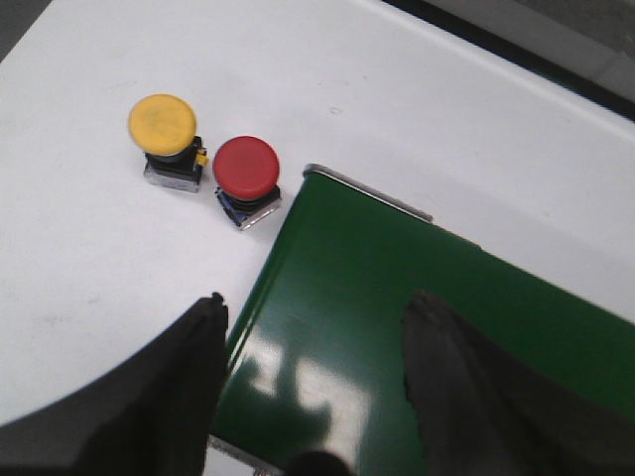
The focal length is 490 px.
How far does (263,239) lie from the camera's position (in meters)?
0.343

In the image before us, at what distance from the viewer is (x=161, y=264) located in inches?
12.92

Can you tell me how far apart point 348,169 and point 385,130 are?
1.79 inches

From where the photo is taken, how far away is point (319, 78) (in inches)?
15.26

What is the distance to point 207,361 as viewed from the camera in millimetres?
105

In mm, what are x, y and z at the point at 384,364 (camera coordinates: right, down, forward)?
(35, 79, 261)

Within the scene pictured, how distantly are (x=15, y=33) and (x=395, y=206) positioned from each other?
31.3cm

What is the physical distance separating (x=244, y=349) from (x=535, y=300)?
16.8 cm

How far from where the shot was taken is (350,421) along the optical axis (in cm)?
24.9

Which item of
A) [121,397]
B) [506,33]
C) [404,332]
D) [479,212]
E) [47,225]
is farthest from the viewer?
[506,33]

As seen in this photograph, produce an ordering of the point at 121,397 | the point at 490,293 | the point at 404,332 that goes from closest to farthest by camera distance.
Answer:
the point at 121,397, the point at 404,332, the point at 490,293

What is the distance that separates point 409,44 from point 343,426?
11.98 inches

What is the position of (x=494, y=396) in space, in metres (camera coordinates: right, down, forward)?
(0.028, 0.029, 0.078)

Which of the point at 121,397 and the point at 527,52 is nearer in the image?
the point at 121,397

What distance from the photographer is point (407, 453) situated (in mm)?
249

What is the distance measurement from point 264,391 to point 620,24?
33.7 cm

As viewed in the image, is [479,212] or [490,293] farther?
[479,212]

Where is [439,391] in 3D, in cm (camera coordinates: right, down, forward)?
(2.4, 3.5, 9.9)

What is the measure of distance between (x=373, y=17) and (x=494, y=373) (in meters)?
0.383

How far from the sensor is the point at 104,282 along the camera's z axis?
320 mm

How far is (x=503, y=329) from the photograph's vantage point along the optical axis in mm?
275

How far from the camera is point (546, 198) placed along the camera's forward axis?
0.382m

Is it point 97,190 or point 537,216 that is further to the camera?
point 537,216
